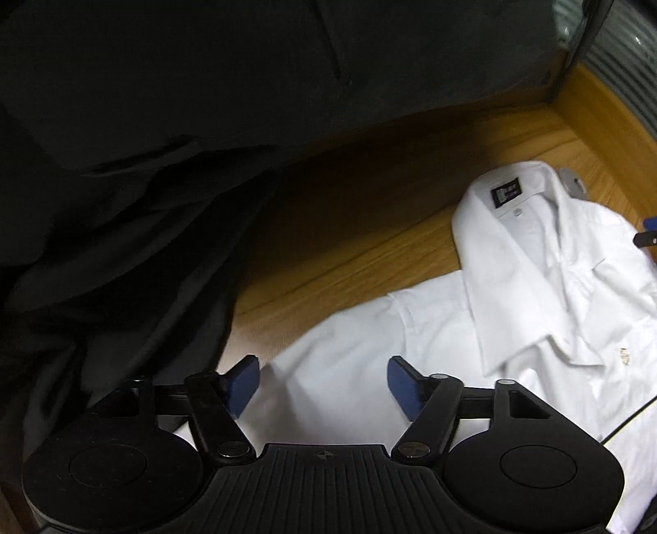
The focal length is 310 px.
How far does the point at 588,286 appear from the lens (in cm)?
23.0

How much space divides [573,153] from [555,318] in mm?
362

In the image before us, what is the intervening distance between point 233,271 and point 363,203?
0.11 metres

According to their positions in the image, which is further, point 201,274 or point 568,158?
point 568,158

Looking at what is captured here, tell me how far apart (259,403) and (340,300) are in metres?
0.08

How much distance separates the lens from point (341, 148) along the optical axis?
24.7cm

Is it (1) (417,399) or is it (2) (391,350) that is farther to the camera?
(2) (391,350)

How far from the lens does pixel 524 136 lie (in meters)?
0.31

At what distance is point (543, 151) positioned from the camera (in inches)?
12.08

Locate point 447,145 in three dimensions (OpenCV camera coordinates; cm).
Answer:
(12.1, -14.1, 27.0)

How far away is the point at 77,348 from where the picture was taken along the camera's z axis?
0.13 meters

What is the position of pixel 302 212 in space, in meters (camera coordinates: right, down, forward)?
(-0.019, -0.054, 0.223)

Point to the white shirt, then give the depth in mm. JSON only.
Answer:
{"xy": [534, 308], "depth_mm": 156}

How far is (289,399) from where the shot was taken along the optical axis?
16.7cm

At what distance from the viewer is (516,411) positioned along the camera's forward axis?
7.8 centimetres

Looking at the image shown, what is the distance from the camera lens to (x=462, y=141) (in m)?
0.28

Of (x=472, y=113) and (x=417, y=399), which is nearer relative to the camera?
(x=417, y=399)
